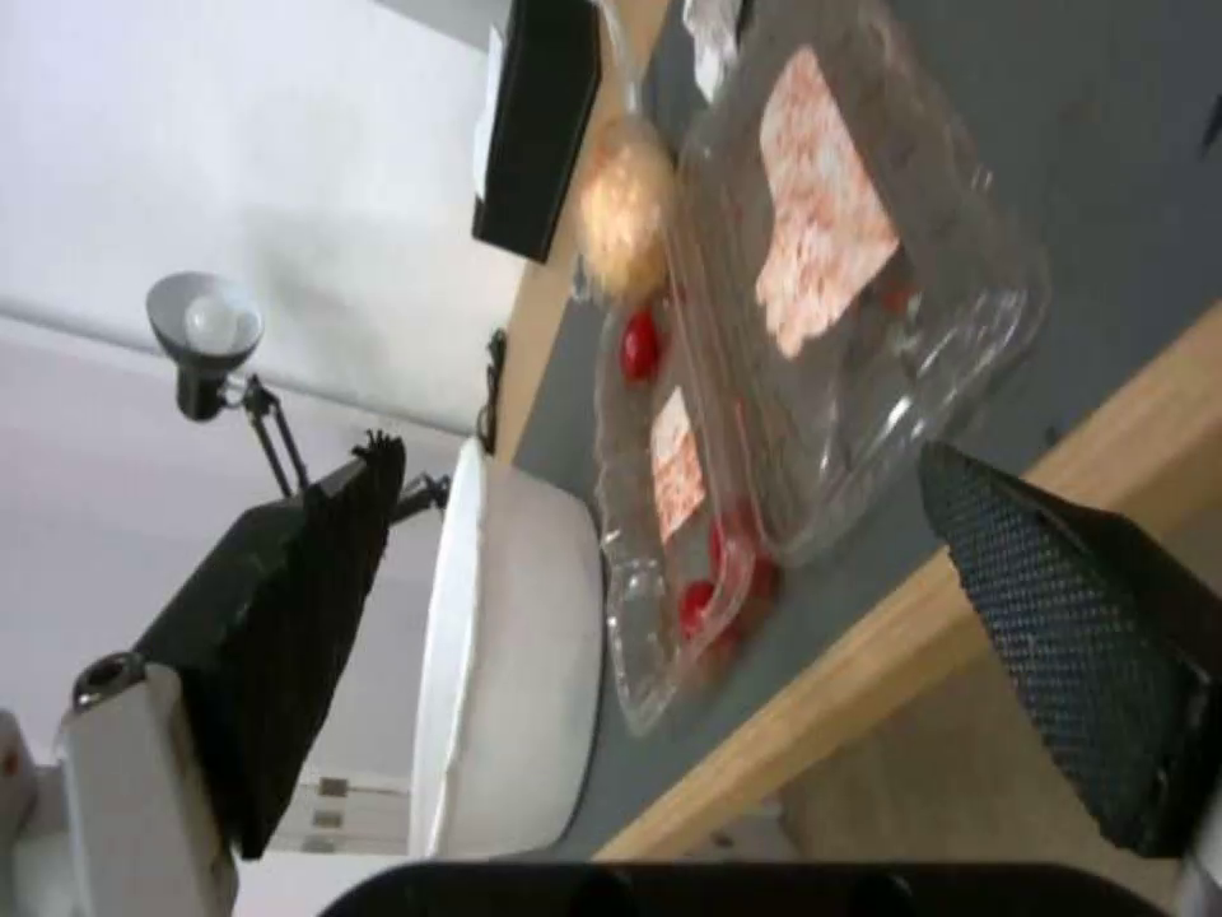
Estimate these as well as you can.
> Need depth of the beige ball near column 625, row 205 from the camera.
About 0.377 m.
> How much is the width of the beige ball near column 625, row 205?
About 0.059 m.
